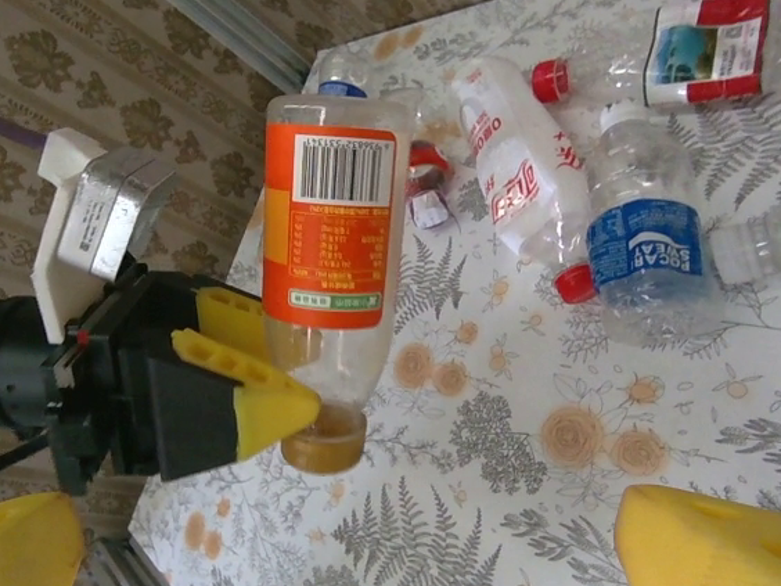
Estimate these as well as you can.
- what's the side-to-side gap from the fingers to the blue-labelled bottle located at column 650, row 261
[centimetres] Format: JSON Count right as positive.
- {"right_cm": 17.1}
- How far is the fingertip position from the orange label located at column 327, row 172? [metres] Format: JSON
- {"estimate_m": 0.130}
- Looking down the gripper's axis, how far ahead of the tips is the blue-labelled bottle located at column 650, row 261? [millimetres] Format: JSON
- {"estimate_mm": 210}
